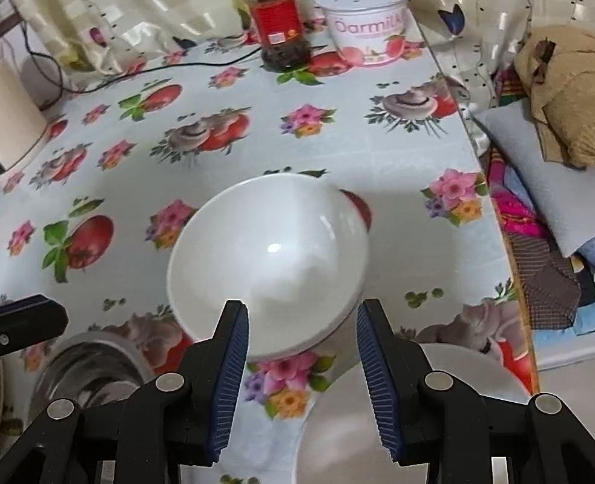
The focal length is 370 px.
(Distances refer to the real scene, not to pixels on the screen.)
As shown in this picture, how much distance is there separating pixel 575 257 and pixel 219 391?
2.080 feet

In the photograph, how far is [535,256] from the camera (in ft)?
1.570

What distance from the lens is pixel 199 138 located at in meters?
0.395

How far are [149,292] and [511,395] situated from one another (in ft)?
0.871

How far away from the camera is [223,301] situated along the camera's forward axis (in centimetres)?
21.2

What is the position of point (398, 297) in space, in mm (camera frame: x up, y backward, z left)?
(-37, -237, -66)

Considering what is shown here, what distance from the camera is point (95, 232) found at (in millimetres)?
347

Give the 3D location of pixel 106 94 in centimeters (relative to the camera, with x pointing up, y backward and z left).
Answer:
(25.6, -56.0, 34.1)

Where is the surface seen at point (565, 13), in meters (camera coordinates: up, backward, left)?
(0.376, -0.419, -0.458)

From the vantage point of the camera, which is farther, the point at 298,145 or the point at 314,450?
the point at 298,145

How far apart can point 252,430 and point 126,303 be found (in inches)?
6.04

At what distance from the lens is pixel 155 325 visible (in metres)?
0.269

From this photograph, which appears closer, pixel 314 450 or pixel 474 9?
pixel 314 450

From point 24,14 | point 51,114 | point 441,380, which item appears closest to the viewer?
point 441,380

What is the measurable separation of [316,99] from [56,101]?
0.600 metres

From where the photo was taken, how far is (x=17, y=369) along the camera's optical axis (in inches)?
10.64

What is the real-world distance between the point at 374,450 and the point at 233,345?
0.346 feet

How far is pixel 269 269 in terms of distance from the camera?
22.9 cm

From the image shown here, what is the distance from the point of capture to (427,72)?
37.0 centimetres

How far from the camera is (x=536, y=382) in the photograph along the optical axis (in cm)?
17.6

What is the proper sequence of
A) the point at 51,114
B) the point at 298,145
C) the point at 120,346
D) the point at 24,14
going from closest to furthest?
the point at 120,346 → the point at 298,145 → the point at 24,14 → the point at 51,114

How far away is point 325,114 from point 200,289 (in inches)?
9.43

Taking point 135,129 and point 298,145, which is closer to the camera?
point 298,145
